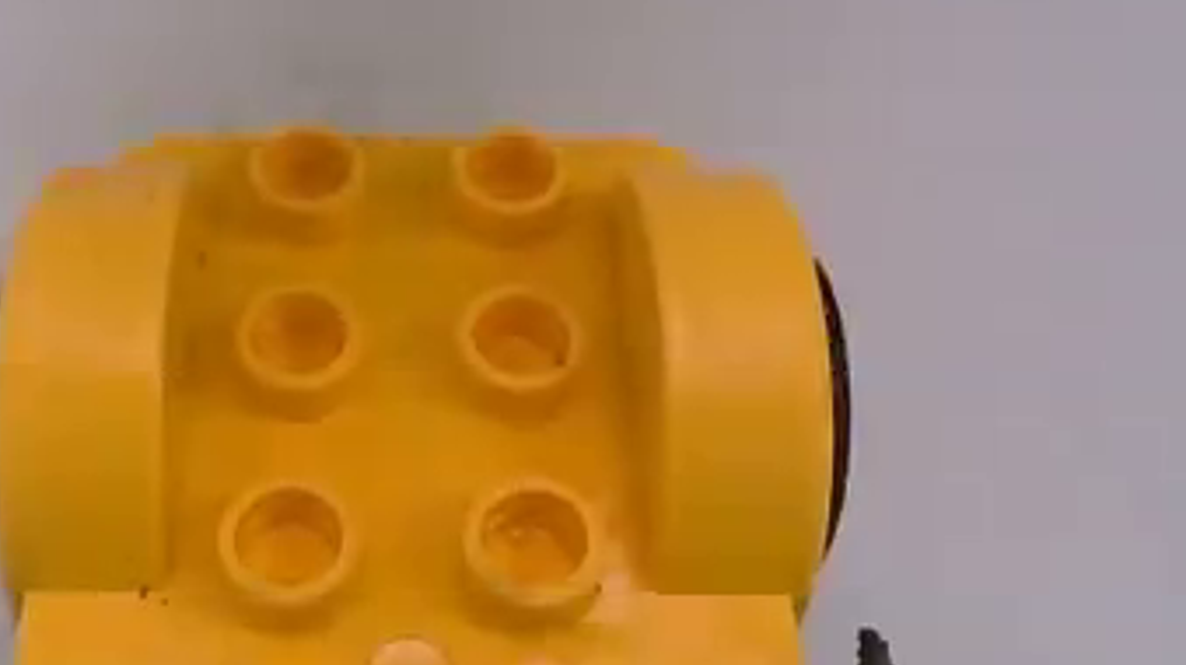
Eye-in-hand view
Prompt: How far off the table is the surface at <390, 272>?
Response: It's 29 millimetres up.

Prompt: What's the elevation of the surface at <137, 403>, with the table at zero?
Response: It's 36 millimetres up.

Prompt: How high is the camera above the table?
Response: The camera is at 109 millimetres.

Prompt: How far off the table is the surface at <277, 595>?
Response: It's 31 millimetres up.

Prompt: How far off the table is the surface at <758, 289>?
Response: It's 36 millimetres up.

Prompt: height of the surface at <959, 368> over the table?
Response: Its height is 0 millimetres.

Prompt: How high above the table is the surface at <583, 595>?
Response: Its height is 29 millimetres.

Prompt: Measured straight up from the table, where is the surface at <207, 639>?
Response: Its height is 27 millimetres.

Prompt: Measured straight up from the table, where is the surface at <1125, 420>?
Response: It's 0 millimetres up.

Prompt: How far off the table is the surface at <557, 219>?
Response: Its height is 30 millimetres.

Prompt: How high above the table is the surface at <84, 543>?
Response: It's 30 millimetres up.

